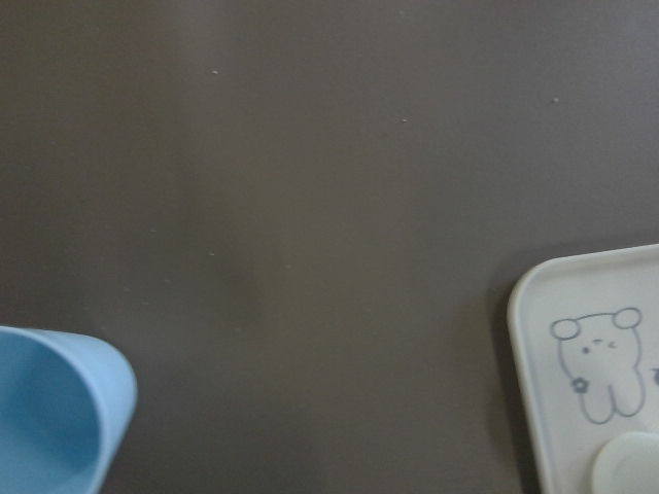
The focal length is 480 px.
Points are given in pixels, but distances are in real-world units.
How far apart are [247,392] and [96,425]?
0.076 m

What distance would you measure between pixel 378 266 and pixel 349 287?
0.81 inches

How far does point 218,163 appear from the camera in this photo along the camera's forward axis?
0.261m

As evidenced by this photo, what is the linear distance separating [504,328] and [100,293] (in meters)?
0.221

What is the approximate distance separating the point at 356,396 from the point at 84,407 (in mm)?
139

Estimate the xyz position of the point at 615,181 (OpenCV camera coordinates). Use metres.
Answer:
(0.176, -0.042, 0.294)

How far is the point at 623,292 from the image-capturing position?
287 millimetres

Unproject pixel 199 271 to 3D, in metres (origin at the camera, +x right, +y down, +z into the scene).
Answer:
(-0.069, 0.011, 0.255)

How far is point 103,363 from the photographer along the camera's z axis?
210 mm

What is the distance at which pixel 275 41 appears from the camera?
0.272m

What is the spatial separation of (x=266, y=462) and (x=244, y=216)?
0.131 meters

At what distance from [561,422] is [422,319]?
0.100 metres

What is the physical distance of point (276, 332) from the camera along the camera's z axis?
258 millimetres

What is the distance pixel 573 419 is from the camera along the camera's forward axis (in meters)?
0.275

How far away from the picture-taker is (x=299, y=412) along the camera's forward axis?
0.255 m

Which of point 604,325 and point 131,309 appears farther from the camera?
point 604,325

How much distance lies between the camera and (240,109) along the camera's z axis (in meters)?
0.265

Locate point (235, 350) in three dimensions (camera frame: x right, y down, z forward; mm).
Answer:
(-50, 53, 254)

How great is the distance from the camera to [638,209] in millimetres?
295

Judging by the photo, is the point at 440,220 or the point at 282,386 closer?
the point at 282,386
